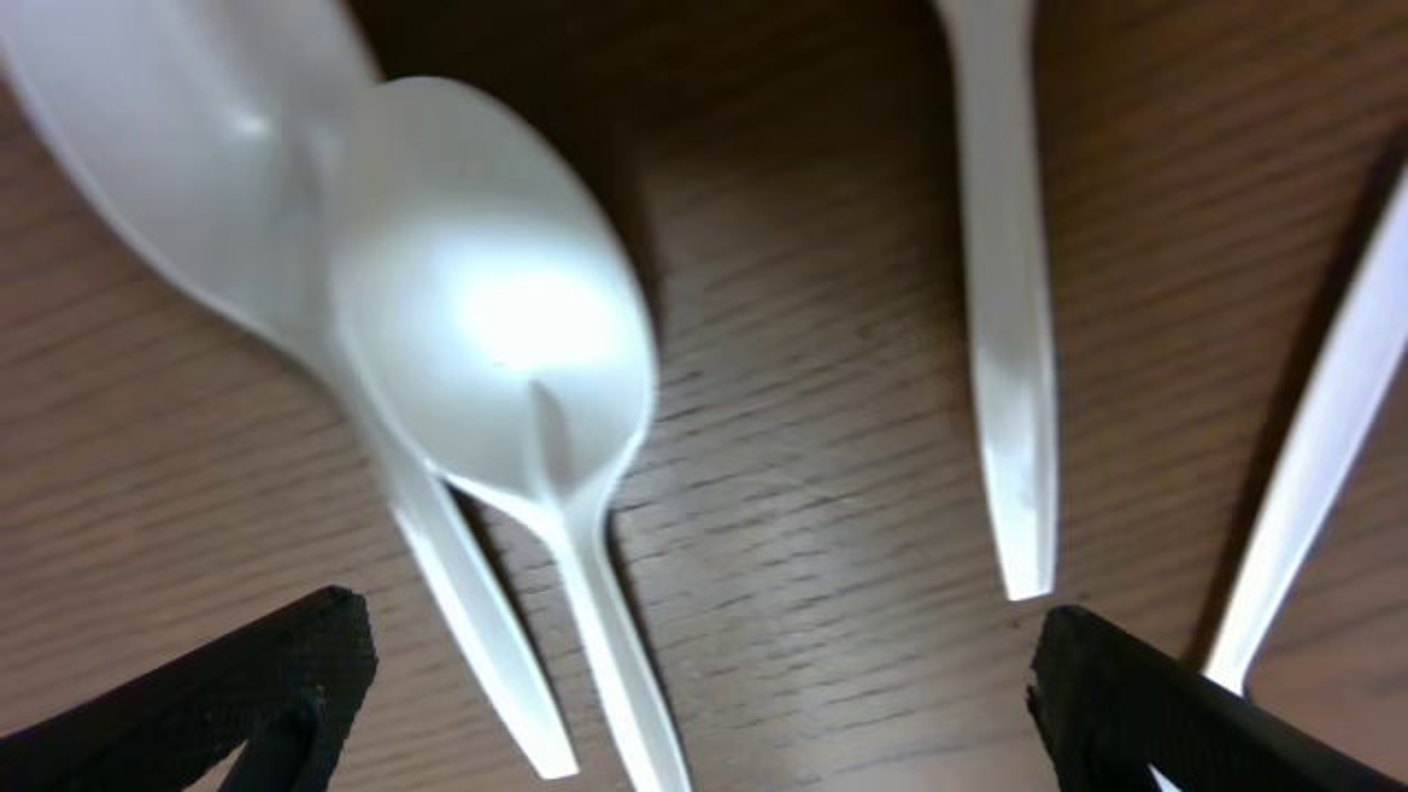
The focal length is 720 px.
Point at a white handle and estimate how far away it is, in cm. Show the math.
Pixel: (1008, 141)
Edges: (968, 301), (1047, 293)
Size in the image = √((1047 − 968)² + (301 − 293)²) = 79 px
Real size ≈ 1.1 cm
Depth = focal length × real size / size in the image = 720 × 1.1 / 79 = 10.0 cm
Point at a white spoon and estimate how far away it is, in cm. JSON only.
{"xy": [487, 293], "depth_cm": 9.2}
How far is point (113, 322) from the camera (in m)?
0.100
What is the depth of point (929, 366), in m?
0.108
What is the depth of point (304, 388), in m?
0.106
